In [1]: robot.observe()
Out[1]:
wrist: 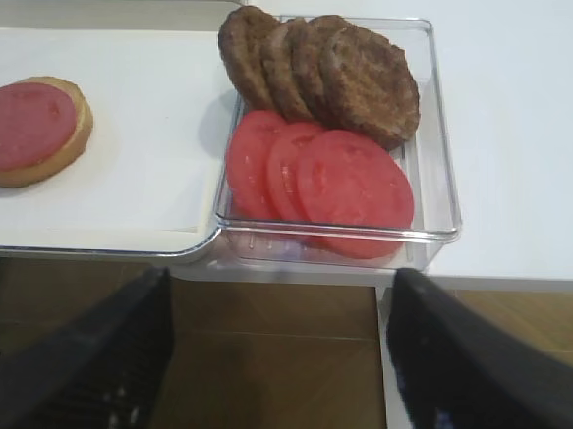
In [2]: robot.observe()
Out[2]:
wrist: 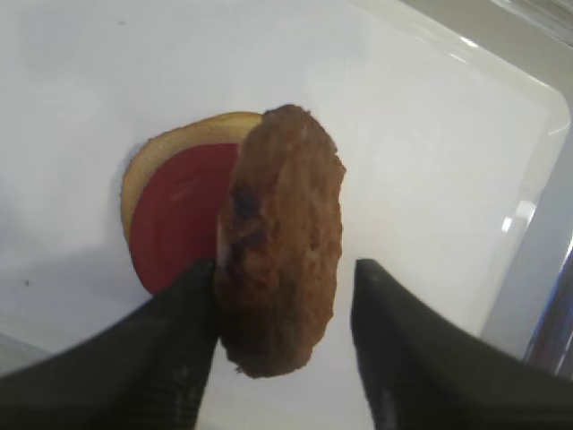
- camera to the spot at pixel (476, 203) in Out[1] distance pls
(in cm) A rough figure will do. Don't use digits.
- Thirty-two centimetres
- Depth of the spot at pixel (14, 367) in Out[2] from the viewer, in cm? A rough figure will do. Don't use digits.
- Twenty centimetres
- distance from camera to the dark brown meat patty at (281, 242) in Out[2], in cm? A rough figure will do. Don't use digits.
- Eleven centimetres
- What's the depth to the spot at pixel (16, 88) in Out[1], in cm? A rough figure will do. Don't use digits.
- Thirty-five centimetres
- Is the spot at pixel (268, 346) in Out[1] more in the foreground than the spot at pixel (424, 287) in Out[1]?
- No
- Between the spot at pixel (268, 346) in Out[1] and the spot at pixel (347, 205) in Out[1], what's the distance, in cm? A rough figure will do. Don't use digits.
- Ninety-three centimetres
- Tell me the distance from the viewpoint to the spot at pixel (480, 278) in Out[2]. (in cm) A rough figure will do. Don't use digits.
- Twenty-three centimetres
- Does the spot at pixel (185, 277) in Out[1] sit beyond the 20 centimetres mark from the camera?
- Yes
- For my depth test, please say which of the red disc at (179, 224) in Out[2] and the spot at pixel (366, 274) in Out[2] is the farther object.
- The red disc at (179, 224) in Out[2]
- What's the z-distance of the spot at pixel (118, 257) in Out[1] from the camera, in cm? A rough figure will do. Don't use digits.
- Twenty-nine centimetres
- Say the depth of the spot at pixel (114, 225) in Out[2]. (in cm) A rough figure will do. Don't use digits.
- Twenty centimetres
